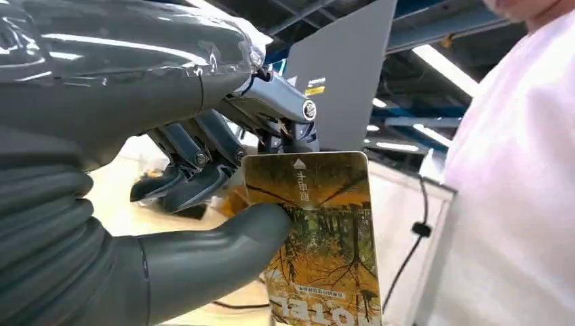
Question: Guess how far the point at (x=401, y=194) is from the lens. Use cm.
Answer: 47.0 centimeters

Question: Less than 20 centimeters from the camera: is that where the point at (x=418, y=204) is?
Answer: No

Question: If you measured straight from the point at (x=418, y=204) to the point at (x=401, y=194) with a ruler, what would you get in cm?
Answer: 4.1 centimeters

